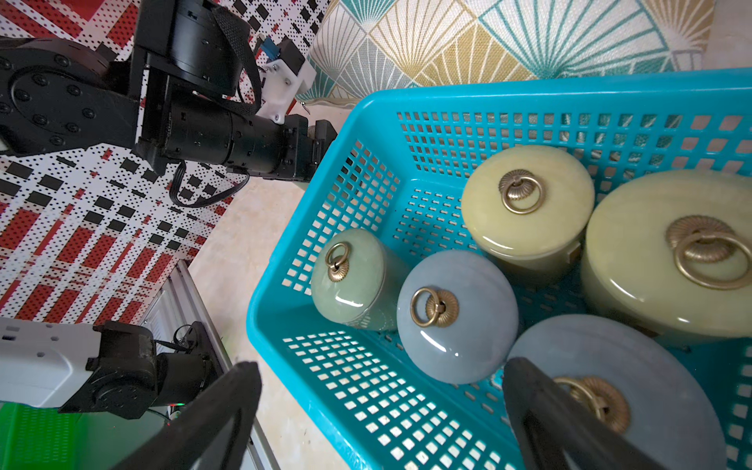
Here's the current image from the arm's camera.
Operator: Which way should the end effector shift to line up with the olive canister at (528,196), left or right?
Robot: Right.
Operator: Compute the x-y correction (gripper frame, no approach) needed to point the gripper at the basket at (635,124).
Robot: 16.0 centimeters right; 7.1 centimeters up.
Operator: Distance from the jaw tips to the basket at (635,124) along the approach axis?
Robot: 11.3 centimeters.
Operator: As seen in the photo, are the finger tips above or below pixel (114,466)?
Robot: Above.
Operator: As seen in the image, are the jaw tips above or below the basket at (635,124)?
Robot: Below.
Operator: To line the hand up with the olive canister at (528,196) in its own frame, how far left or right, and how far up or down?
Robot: 9.7 centimeters right; 3.1 centimeters up.
